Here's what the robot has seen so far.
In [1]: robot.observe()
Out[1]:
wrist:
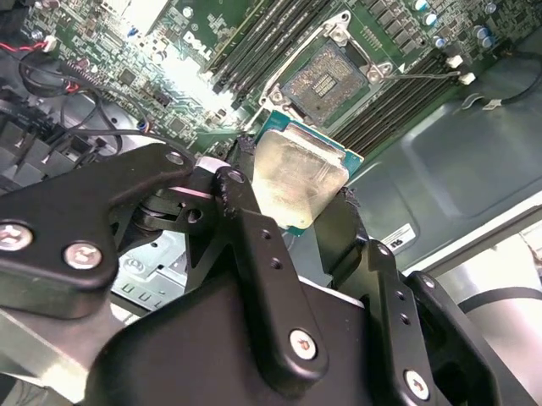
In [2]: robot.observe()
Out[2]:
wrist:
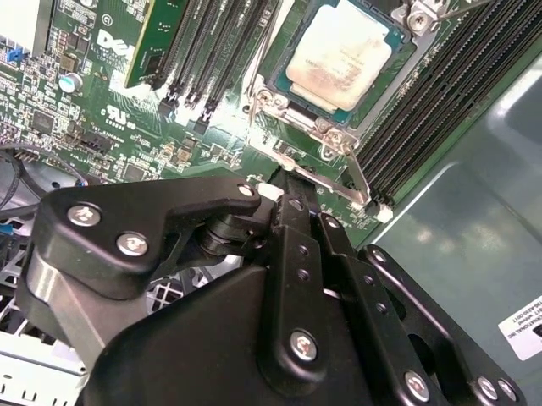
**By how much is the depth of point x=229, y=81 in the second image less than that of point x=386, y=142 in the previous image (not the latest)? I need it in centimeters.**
14.3 cm

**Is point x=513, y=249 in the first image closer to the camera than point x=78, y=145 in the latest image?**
no

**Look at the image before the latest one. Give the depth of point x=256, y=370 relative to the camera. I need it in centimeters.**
6.1 cm

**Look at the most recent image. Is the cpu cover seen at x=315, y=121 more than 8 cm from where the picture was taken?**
yes

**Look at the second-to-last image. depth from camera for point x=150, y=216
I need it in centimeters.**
9.8 cm

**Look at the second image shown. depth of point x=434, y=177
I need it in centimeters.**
20.8 cm

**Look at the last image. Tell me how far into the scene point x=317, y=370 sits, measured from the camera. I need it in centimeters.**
6.0 cm

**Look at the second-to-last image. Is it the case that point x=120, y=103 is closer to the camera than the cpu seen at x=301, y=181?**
no

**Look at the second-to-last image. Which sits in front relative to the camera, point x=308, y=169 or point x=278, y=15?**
point x=308, y=169

